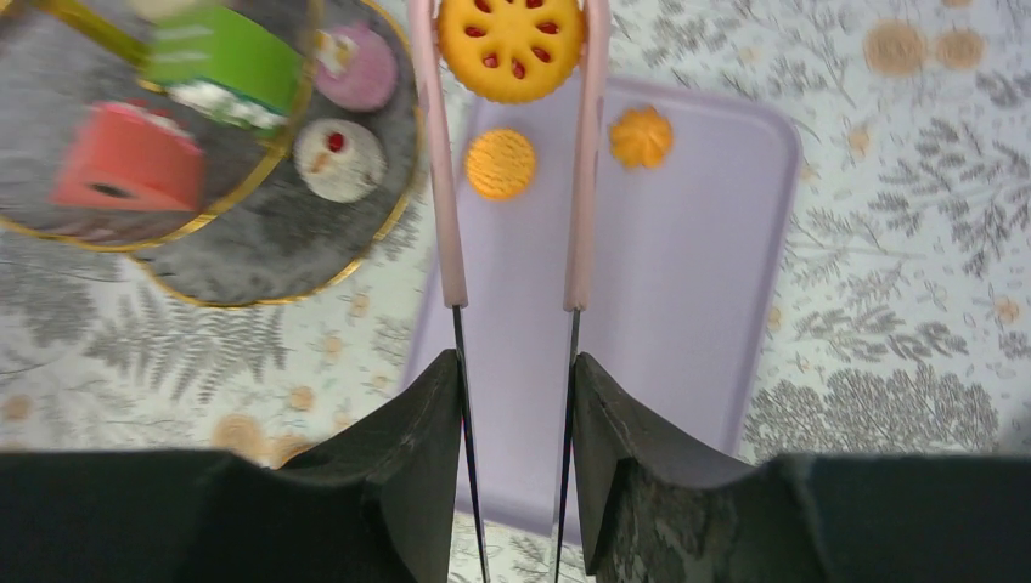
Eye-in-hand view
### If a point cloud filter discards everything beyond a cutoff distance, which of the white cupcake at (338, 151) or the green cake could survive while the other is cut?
the green cake

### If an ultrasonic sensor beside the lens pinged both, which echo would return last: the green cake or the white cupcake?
the white cupcake

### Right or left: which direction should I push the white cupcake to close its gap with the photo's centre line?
right

